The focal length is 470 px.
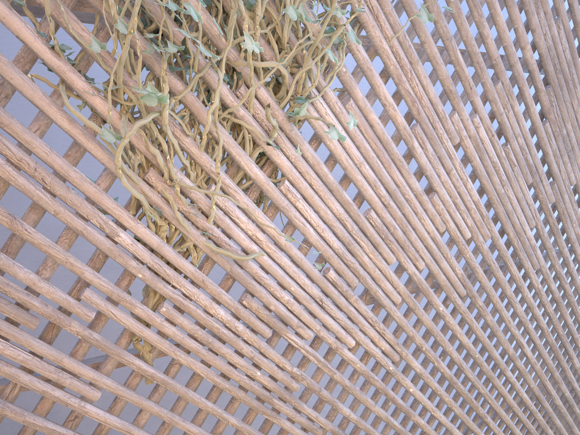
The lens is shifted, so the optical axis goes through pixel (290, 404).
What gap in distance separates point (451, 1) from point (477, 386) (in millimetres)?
1384

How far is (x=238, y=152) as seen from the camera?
1181 mm

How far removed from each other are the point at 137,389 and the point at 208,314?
5.09 feet

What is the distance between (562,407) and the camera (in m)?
2.66

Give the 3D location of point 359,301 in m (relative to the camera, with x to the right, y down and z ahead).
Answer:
(0.23, -0.35, 1.56)

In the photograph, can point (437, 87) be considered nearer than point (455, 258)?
No

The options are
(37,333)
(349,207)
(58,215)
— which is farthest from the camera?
(37,333)

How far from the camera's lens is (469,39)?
4.97 ft

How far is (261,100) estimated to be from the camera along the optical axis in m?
1.19

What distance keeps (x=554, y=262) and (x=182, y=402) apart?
188 cm

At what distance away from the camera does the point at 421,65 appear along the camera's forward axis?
1430mm

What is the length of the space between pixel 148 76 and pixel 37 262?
1482 millimetres

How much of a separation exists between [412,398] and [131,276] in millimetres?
2933

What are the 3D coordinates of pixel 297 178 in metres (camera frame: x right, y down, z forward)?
(0.02, -0.63, 1.30)

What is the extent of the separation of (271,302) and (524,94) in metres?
1.33

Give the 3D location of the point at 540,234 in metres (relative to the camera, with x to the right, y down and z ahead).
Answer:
(1.11, -0.76, 2.07)

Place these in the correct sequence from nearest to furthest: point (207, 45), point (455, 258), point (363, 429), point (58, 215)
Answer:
point (58, 215) → point (207, 45) → point (363, 429) → point (455, 258)

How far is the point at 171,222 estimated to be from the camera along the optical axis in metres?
1.14

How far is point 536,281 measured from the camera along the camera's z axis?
214 cm

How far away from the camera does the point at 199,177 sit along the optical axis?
1164 millimetres

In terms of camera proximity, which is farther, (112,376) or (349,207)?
(112,376)

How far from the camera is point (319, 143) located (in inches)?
54.1
